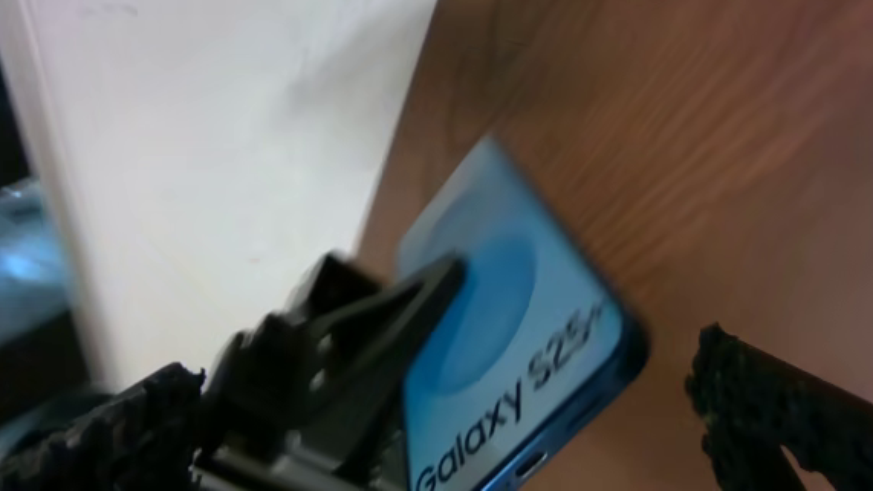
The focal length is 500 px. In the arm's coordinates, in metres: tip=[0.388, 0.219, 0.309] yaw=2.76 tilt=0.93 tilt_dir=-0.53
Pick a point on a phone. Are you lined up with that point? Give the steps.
Phone: at (534, 352)
Spot straight below the gripper: (550, 335)
Error right in the image ≈ -0.003 m
Error up in the image ≈ -0.006 m
Image right, in the arm's axes = (cos(yaw), sin(yaw)) = (cos(2.76), sin(2.76)) = (-0.928, 0.372)
Image up, in the arm's axes = (-sin(yaw), cos(yaw)) = (-0.372, -0.928)
Move = error right · image right + error up · image up = -0.003 · (-0.928, 0.372) + (-0.006) · (-0.372, -0.928) = (0.005, 0.004) m
Target = tip + move = (0.388, 0.219) + (0.005, 0.004) = (0.393, 0.223) m
Length of the move = √(0.005² + 0.004²) = 0.006 m
Lined up (within 0.02 m)? 0.006 < 0.02, so yes
